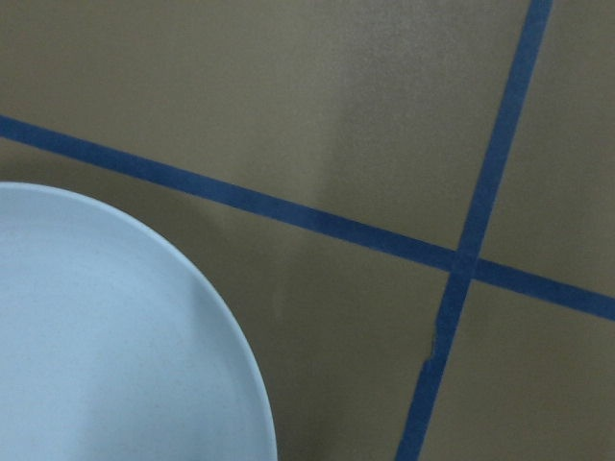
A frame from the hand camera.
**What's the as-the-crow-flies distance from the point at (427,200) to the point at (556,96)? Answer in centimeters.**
It comes to 7.5 centimeters.

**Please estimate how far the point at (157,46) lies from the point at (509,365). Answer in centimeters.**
That's roughly 21.6 centimeters.

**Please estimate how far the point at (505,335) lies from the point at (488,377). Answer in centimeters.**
Approximately 2.0 centimeters.

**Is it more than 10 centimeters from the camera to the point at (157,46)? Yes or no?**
Yes.

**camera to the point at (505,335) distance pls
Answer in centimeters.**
It's about 19.6 centimeters away.

